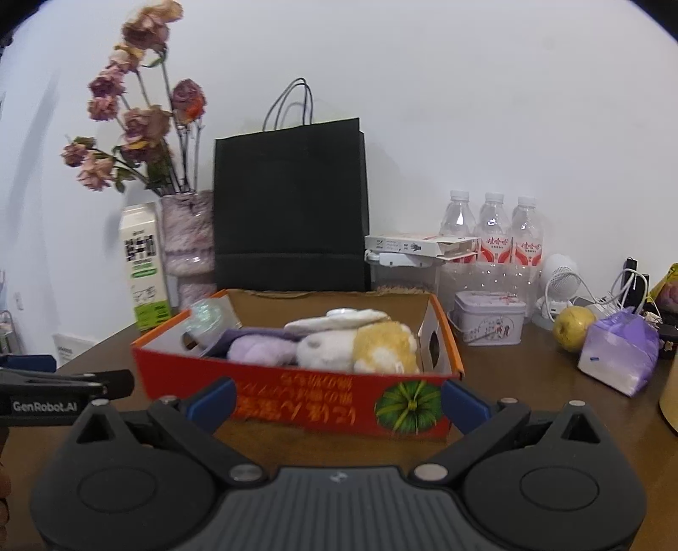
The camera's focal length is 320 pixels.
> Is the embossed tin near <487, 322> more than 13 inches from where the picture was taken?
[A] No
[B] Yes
B
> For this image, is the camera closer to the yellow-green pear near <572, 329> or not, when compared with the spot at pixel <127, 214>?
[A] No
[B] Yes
B
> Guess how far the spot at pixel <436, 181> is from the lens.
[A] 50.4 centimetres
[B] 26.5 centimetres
A
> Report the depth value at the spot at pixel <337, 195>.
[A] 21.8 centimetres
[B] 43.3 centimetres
B
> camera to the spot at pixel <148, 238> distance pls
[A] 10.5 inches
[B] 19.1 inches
B
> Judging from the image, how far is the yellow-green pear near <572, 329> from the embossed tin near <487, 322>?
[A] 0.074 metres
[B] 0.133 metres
B
